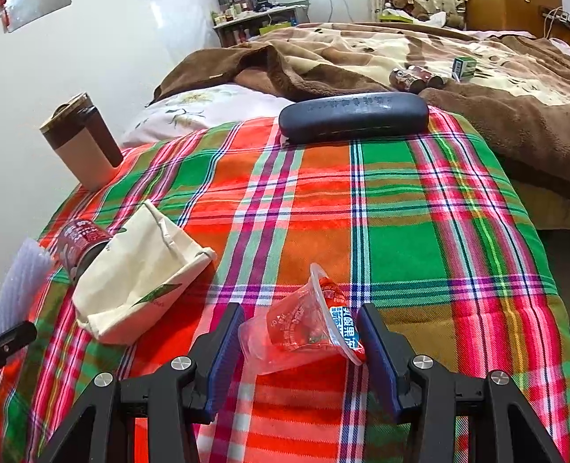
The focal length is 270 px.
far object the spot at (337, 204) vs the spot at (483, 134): the spot at (483, 134)
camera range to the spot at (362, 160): 0.209 m
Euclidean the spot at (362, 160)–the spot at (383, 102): 0.077 m
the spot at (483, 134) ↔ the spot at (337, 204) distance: 0.362 m
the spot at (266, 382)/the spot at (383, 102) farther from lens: the spot at (383, 102)
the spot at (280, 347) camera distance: 0.107 m
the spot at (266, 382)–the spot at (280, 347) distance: 0.024 m
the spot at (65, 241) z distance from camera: 0.160 m
